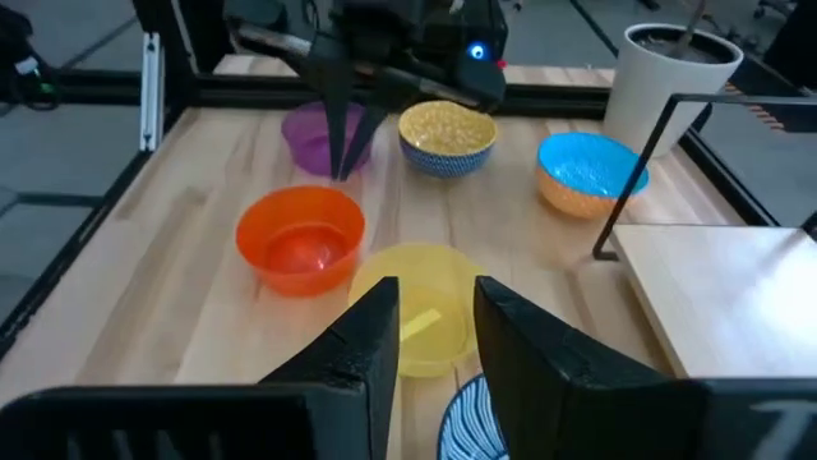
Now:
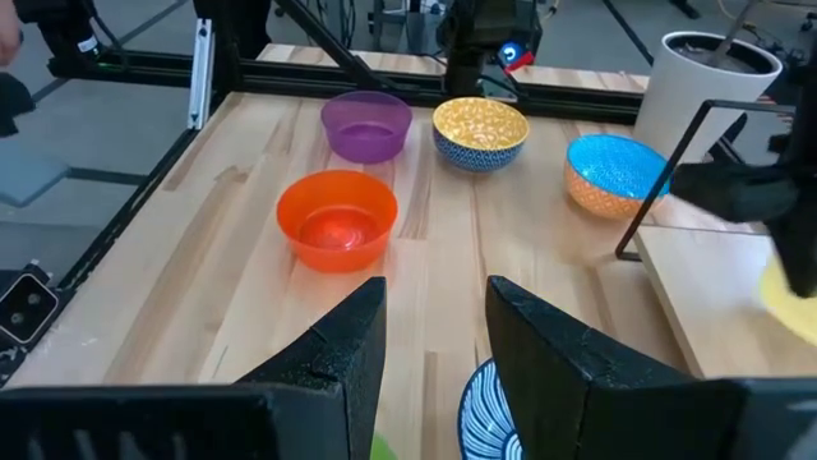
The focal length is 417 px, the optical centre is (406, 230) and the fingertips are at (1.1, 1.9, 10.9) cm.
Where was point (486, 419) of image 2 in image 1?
[469, 445]
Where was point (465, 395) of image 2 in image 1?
[443, 423]
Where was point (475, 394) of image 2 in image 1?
[455, 420]
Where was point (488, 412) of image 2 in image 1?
[471, 437]
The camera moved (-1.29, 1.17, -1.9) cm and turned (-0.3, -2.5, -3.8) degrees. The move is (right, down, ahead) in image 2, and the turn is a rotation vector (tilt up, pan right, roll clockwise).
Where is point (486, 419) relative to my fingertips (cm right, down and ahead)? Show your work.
In image 1: (469, 445)
Lens distortion: small
Corrected for the turn = (469, 445) rotated by (0.3, 2.5, 3.8) degrees = (473, 448)
Disparity in y = 448 − 419 = 29 px
Pixels from centre = 448 − 230 = 218 px
Depth = (focal length × move down − pixels from centre × move ahead) / disparity = (417 × 1.17 − 218 × (-1.9)) / 29 = (487.89 − (-414.2)) / 29 = 902.09 / 29 = 31.1 cm
Right of the camera = (x − centre x) × depth / focal length = (486 − 406) × 31.1 / 417 = 6.0 cm
Down from the camera = (y − centre y) × depth / focal length = (419 − 230) × 31.1 / 417 = 14.1 cm
Offset = (right, down, depth) − fingertips = (6.0, 14.1, 31.1) − (1.1, 1.9, 10.9) = (4.9, 12.2, 20.2) cm
Between the fingers? no
